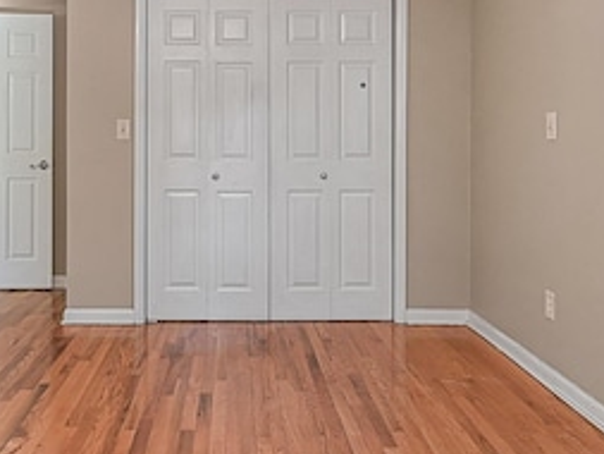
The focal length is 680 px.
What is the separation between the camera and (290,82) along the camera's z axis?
164 inches

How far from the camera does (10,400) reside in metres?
2.94

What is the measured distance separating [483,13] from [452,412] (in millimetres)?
2247

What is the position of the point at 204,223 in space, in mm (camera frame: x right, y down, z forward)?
(-619, -38, 4219)

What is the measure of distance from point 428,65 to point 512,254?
1.24 meters

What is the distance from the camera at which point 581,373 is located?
302 centimetres

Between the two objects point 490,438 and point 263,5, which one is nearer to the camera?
point 490,438

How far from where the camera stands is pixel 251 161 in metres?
4.20

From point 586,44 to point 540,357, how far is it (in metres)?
1.44

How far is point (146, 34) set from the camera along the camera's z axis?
4.02 m

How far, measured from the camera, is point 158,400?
300 centimetres

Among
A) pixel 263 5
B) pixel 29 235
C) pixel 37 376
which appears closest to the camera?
pixel 37 376

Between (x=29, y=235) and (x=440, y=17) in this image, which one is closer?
(x=440, y=17)

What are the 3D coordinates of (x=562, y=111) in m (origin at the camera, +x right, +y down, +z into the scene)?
(1.13, -0.53, 3.10)

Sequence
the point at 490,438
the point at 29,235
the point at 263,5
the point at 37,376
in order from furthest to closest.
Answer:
the point at 29,235 → the point at 263,5 → the point at 37,376 → the point at 490,438

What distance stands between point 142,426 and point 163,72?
2182mm

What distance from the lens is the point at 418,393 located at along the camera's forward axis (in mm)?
3181

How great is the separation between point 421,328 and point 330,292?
57 cm

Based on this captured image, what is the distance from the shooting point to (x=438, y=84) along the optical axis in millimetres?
4175

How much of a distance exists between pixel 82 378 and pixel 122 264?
1.01 m

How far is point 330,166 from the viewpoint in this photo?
4.24 m

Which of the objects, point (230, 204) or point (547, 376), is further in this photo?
point (230, 204)

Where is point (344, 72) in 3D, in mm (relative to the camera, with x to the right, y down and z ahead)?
(252, -964, 4184)
